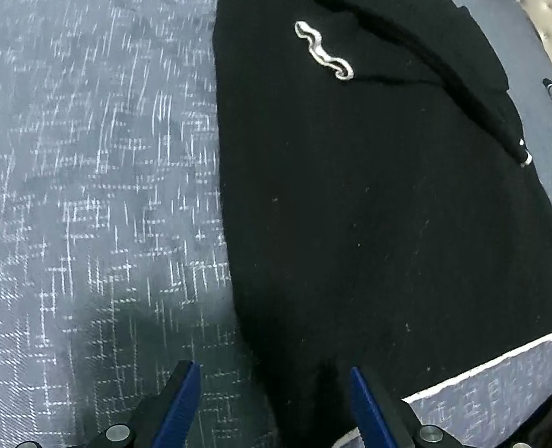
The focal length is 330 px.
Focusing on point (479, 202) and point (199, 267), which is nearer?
point (199, 267)

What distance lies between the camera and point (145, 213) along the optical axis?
6.11 inches

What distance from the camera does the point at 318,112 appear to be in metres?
0.21

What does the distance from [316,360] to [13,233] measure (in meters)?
0.16

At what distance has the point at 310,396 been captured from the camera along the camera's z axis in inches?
5.51

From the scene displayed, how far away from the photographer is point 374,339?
0.17m

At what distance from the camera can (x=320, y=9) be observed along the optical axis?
0.835 ft

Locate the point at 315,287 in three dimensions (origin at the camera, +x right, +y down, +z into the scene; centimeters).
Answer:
(2.0, 3.2, 16.7)

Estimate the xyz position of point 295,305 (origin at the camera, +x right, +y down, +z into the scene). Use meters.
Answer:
(0.010, 0.039, 0.157)

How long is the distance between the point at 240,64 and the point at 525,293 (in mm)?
316

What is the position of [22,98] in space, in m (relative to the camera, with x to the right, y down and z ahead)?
(-0.147, -0.082, 0.145)

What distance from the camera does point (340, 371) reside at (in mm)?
151

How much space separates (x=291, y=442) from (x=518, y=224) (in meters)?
0.31

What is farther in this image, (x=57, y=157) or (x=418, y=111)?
(x=418, y=111)

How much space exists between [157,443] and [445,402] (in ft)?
0.66

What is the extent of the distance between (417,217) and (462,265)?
0.06m

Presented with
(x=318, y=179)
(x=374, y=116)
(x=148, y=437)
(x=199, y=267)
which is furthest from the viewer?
(x=374, y=116)

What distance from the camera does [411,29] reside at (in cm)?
30.2

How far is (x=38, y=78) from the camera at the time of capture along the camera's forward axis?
0.502 feet

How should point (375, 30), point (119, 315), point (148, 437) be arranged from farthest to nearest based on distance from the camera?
point (375, 30) > point (119, 315) > point (148, 437)

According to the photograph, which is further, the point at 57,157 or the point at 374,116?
the point at 374,116

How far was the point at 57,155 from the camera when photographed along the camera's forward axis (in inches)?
5.75

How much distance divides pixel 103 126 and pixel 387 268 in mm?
184
